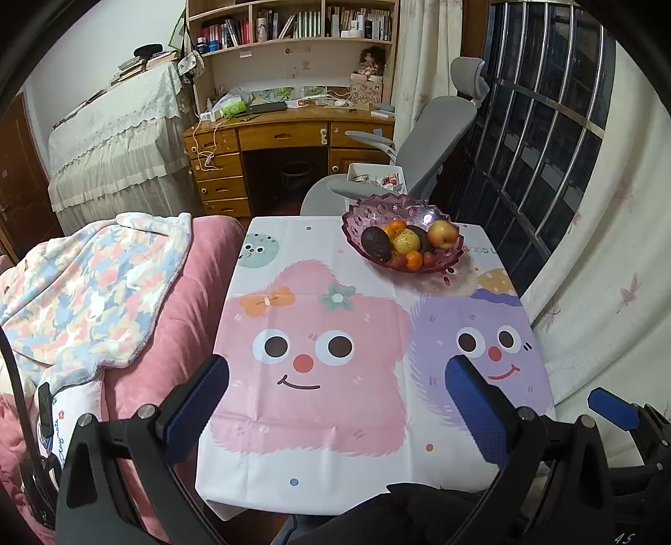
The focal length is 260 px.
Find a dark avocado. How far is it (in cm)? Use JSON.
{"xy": [376, 243], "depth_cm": 48.9}
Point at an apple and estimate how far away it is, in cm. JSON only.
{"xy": [441, 233], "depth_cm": 50.1}
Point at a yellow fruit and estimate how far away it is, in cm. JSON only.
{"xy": [406, 241], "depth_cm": 51.4}
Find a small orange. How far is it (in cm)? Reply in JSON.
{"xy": [415, 260], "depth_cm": 49.2}
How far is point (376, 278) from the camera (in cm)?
53.4
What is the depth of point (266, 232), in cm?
62.0
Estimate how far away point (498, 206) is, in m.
0.742
